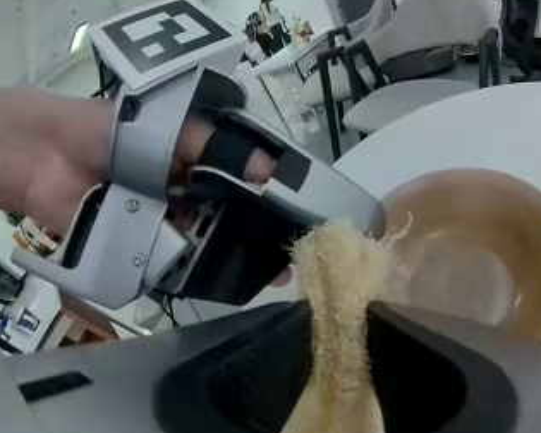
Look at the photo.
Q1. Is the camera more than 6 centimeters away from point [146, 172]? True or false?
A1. True

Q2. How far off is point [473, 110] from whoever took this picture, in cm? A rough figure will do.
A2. 21 centimeters

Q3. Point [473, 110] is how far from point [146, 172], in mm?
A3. 310 millimeters

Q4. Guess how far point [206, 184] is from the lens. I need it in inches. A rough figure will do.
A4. 4 inches

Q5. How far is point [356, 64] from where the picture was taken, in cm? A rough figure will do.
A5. 84 centimeters

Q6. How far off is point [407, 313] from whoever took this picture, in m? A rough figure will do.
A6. 0.08 meters

